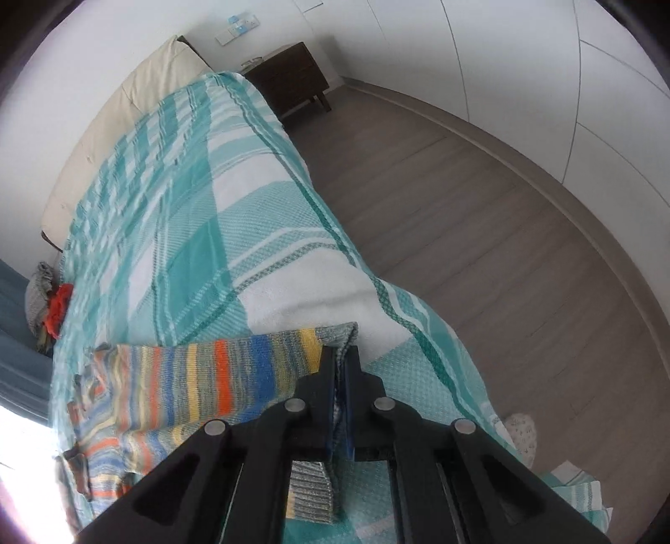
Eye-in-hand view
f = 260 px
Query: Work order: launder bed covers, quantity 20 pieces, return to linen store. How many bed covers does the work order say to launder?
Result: 20 pieces
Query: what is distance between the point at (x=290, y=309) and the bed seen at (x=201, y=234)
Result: 123 mm.
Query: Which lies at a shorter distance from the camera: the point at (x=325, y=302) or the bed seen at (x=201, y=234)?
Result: The point at (x=325, y=302).
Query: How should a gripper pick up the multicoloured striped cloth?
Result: Pinch a fold and lift gently
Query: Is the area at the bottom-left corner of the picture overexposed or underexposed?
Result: Overexposed
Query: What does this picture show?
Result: A wide-angle view of a bedroom with a bed under a teal and white plaid cover, a multicoloured striped cloth on top, a dark nightstand, white cabinets and a wood-look floor, with a black gripper in front.
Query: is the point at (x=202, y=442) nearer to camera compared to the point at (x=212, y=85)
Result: Yes.
